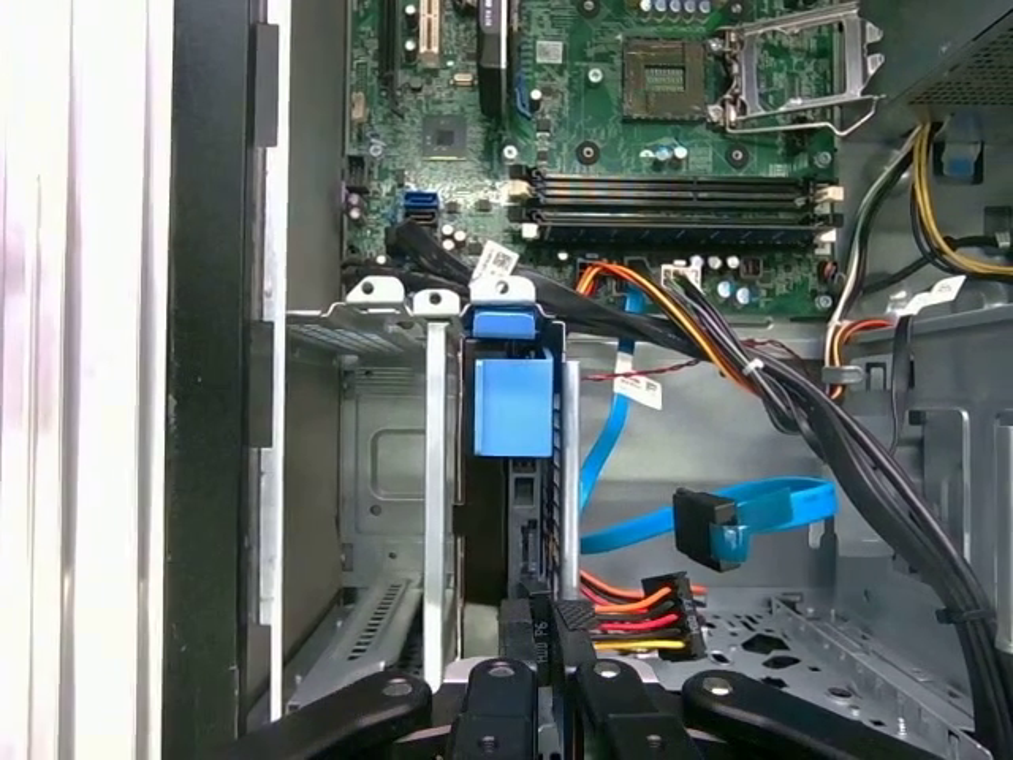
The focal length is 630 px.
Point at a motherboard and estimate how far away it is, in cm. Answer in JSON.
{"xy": [543, 127], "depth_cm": 31.1}
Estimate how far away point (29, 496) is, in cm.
32.4
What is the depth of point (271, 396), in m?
0.16
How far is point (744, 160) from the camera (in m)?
0.31
